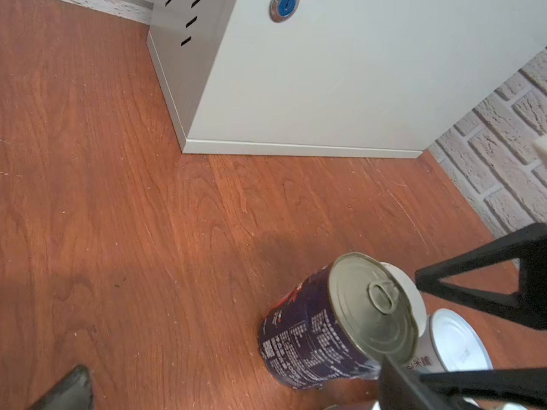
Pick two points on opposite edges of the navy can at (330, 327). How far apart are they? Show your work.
Physical size ≈ 12.6 cm
Edges: (262, 357), (407, 295)
Size in pixels = √((407 - 262)² + (357 - 295)²) = 158 px
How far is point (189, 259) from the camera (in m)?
0.28
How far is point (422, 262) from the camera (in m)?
0.44
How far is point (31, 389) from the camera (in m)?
0.19
